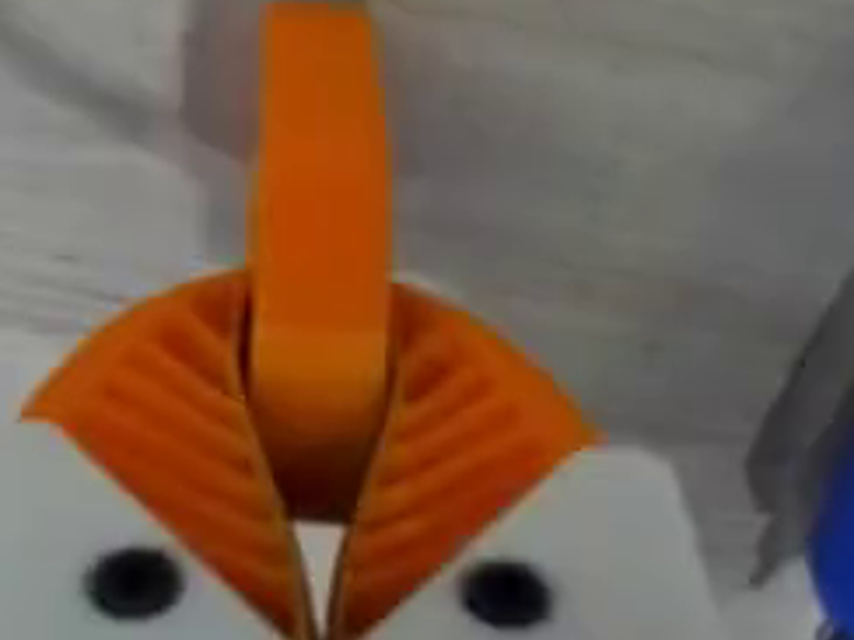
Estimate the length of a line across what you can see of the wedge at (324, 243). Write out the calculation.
Real size ~ 2.1 cm
Opposite edges: (250, 243), (393, 243)
Size in pixels = 393 - 250 = 143 px
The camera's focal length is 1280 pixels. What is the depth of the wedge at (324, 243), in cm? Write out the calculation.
Distance = focal length * real size / size in pixels = 1280 * 2.1 / 143 = 18.8 cm
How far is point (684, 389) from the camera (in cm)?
28.5
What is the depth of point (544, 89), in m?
0.243
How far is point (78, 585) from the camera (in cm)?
14.0
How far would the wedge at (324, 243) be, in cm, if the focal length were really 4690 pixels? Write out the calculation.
Distance = focal length * real size / size in pixels = 4690 * 2.1 / 143 = 68.9 cm
